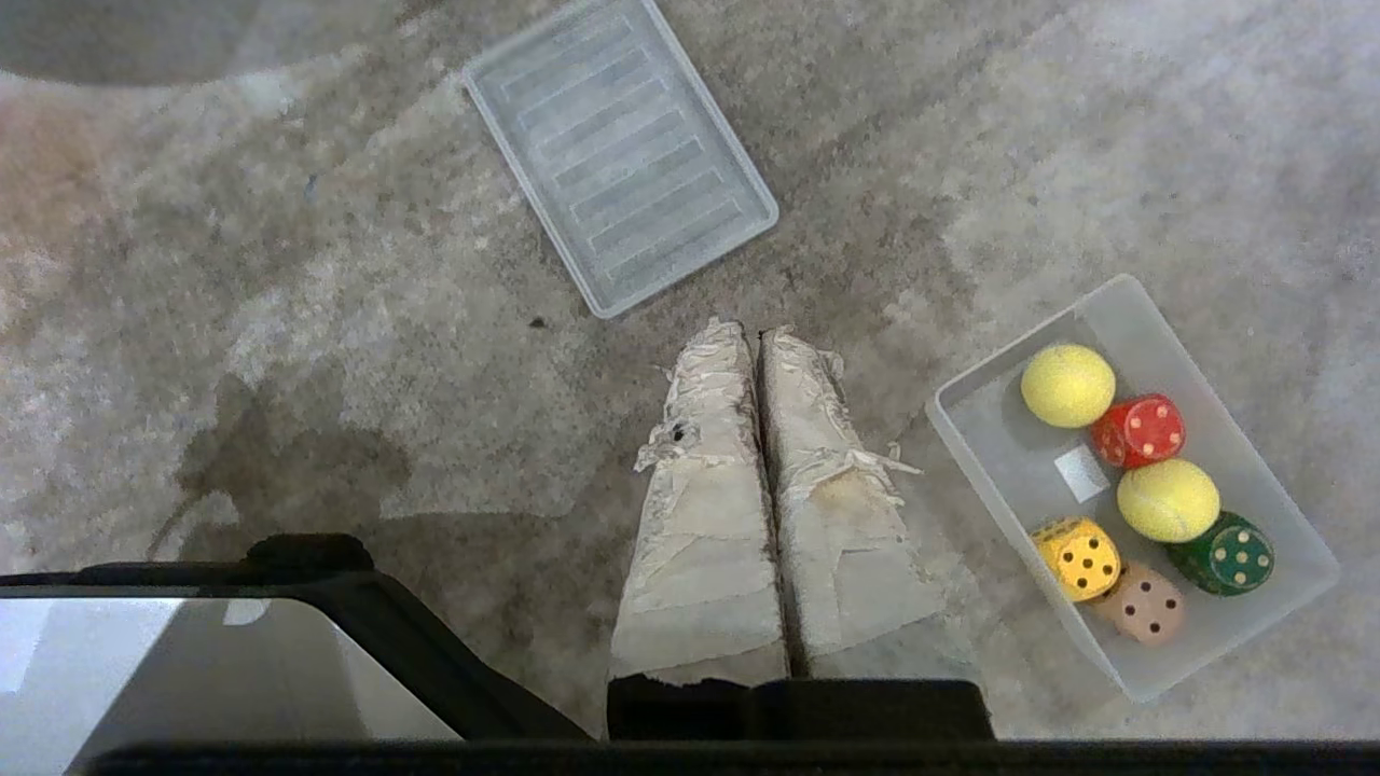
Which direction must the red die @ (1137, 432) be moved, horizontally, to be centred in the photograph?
left
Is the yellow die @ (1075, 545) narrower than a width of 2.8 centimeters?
no
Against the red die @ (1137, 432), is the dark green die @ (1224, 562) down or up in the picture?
down
